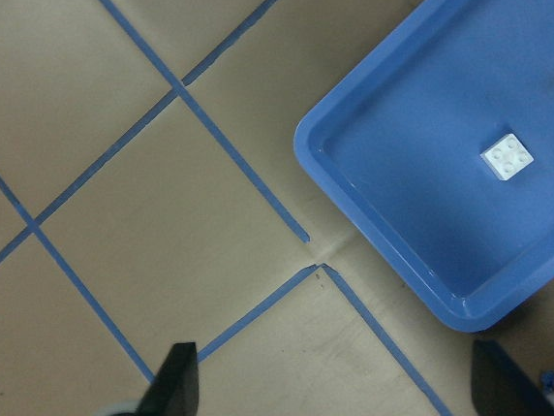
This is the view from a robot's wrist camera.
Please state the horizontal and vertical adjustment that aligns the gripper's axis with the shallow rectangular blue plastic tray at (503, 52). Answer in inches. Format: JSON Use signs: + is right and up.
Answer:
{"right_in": 7, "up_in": 6}
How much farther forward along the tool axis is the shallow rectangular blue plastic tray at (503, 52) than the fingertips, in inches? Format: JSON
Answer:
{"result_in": 12}
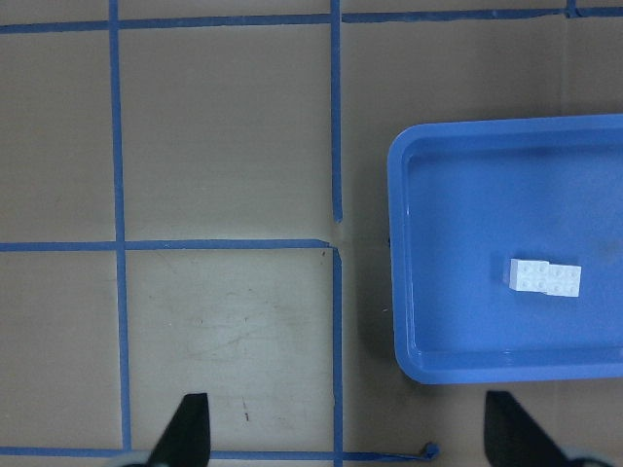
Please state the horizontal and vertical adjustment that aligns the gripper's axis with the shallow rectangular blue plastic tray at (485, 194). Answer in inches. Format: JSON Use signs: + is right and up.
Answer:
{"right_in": 7, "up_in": 3}
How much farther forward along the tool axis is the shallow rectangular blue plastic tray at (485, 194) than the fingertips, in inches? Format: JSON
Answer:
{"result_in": 13}
